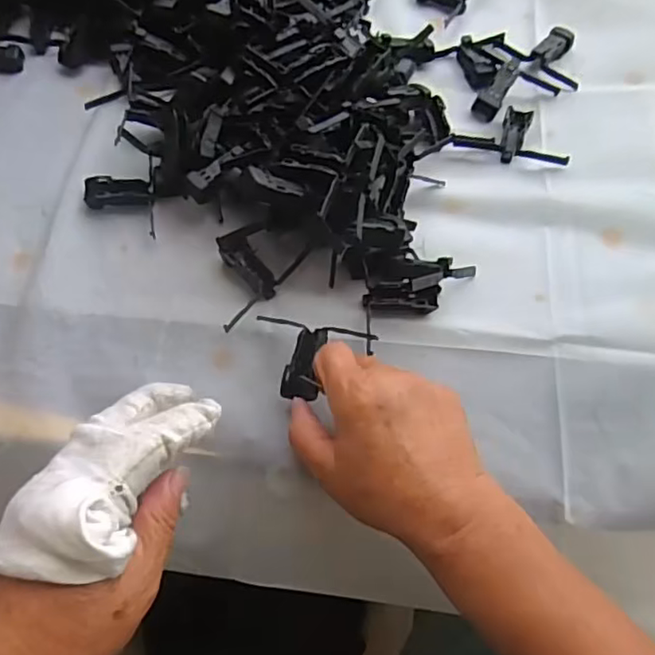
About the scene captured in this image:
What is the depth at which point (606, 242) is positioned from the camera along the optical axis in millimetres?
448

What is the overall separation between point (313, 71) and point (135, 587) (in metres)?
0.345

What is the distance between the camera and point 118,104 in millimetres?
484

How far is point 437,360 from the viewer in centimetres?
39.6

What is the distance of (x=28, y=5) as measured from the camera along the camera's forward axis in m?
0.537

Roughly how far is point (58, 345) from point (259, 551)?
185 mm

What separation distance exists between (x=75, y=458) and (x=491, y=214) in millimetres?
337

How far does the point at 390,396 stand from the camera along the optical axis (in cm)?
30.4

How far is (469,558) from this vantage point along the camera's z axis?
0.917 ft

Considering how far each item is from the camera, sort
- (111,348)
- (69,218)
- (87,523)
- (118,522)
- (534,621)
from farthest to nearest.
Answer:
(69,218), (111,348), (534,621), (118,522), (87,523)

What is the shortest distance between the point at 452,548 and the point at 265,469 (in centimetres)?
12.1

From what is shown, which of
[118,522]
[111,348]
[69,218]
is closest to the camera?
[118,522]

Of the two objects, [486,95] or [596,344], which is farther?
[486,95]

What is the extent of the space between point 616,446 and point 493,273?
0.137 meters

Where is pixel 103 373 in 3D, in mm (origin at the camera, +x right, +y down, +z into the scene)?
(-144, 31, 372)

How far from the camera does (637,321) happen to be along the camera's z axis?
16.43 inches

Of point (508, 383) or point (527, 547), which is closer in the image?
point (527, 547)

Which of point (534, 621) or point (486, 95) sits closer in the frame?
point (534, 621)

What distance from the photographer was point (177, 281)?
16.37 inches

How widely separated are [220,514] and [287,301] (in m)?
0.148

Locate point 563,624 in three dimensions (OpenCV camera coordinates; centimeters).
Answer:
(10.5, 13.5, 27.0)

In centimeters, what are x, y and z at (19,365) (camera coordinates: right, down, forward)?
(-19.5, 2.5, 36.3)

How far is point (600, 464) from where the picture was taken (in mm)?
364
